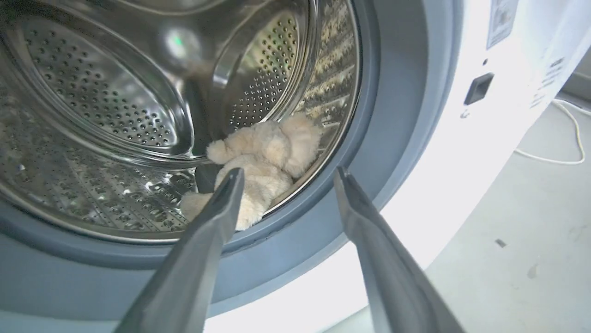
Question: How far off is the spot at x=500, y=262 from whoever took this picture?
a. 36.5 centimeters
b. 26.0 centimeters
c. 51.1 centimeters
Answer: c

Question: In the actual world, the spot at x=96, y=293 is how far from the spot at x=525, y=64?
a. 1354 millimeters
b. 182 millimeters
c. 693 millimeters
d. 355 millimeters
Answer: d

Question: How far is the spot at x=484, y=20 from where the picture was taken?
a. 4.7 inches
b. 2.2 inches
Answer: a

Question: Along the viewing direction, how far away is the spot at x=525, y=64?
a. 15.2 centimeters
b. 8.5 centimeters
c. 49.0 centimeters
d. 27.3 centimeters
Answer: a

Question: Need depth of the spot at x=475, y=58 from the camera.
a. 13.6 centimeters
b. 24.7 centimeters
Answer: a

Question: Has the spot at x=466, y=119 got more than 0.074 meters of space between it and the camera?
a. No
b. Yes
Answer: b

